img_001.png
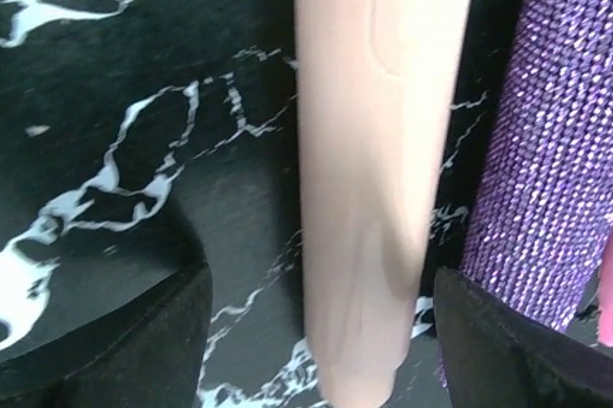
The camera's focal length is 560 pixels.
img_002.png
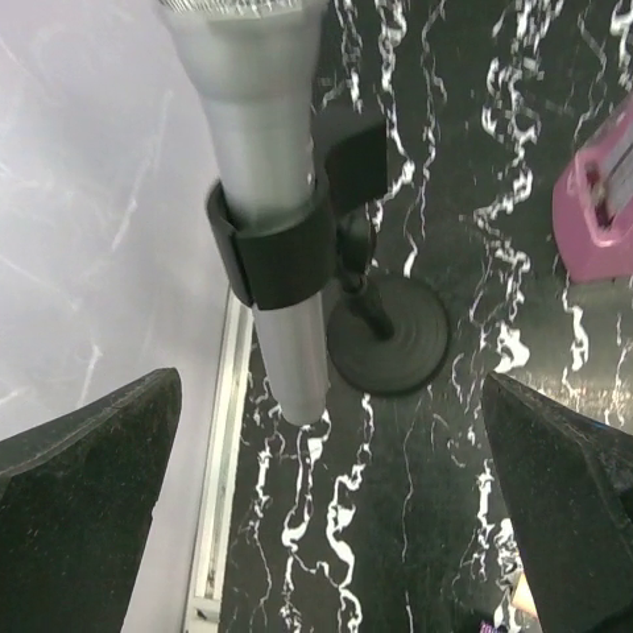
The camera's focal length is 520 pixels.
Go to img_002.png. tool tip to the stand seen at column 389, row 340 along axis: 190 millimeters
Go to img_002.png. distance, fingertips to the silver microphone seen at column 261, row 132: 77 millimeters
